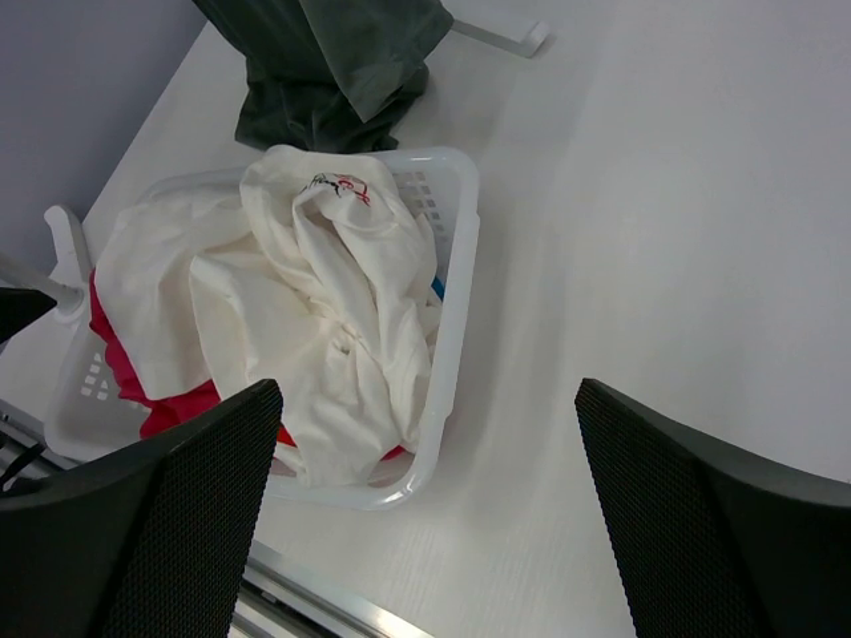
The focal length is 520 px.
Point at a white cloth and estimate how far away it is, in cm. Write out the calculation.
Location: (290, 279)
Edges: (143, 387), (435, 265)
Size in the image = √((435 - 143)² + (387 - 265)²) = 316 px
Real size ≈ 21.5 cm
Distance = focal length × real size / size in the image = 520 × 21.5 / 316 = 35.4 cm
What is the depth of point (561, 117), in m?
0.494
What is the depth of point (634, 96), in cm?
47.5
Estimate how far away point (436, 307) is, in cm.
36.4
